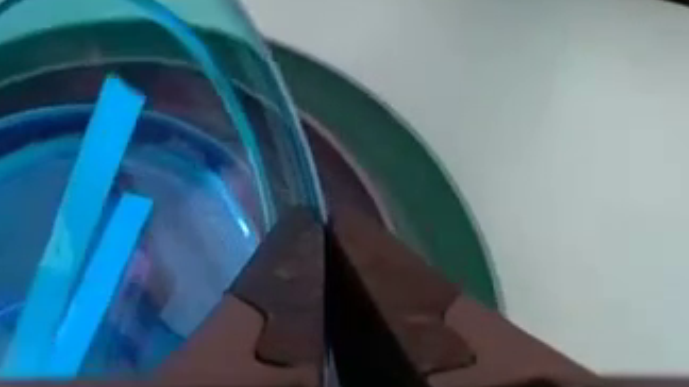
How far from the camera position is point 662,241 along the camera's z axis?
1.019 feet

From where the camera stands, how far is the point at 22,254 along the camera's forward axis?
144mm

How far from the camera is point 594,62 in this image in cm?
36.4

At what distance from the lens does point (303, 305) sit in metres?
0.075

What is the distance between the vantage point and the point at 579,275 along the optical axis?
0.297m

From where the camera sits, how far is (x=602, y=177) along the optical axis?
32.6 cm

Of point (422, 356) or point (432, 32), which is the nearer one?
point (422, 356)

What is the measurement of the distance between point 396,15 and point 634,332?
185 mm

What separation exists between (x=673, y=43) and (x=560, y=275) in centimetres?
15.8

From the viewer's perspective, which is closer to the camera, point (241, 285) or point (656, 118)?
point (241, 285)

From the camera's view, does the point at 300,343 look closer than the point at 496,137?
Yes

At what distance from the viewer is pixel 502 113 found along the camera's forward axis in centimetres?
33.8

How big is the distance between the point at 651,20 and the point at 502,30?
81 mm

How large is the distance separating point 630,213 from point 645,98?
7.0 centimetres

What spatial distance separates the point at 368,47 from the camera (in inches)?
13.84

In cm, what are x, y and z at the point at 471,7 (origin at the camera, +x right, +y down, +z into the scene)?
(6.6, -9.9, 37.6)

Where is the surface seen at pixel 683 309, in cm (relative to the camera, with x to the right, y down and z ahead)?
(12.9, 4.4, 29.4)
